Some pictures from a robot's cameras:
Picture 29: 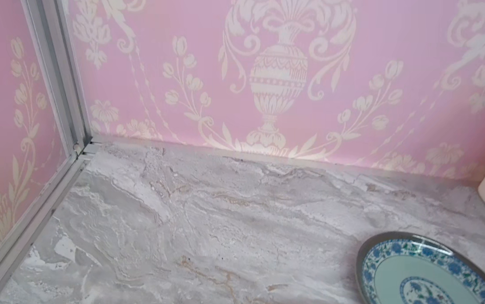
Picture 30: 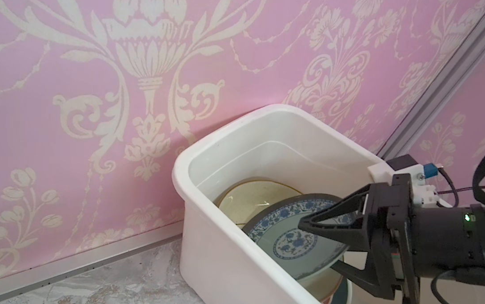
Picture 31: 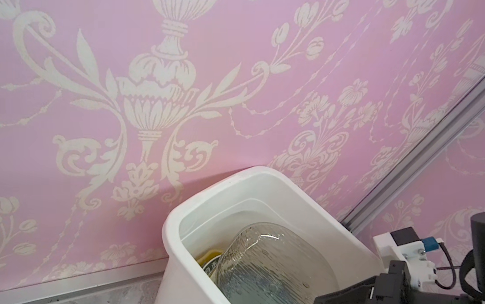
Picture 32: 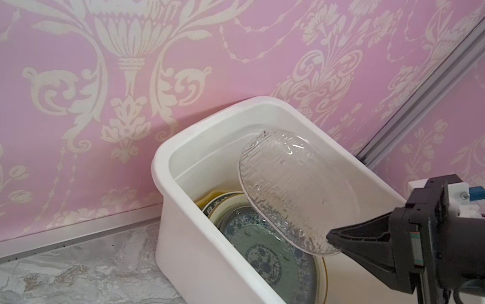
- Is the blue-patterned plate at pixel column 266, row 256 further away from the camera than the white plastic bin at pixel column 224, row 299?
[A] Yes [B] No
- A
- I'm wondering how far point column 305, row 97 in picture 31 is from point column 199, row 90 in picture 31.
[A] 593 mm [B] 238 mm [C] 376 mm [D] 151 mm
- D
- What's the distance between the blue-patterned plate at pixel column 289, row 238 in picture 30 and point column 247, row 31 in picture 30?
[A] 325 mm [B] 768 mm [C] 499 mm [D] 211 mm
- D
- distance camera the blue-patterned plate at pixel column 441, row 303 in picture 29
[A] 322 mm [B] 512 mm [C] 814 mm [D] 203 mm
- A
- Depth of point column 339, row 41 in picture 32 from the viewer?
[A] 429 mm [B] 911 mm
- A
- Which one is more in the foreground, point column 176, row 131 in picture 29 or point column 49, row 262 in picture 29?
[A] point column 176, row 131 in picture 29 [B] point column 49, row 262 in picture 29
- B
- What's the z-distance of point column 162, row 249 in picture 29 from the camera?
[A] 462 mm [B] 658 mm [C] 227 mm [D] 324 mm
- D
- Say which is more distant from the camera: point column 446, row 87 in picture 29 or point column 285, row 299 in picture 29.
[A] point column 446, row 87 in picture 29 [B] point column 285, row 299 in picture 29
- A
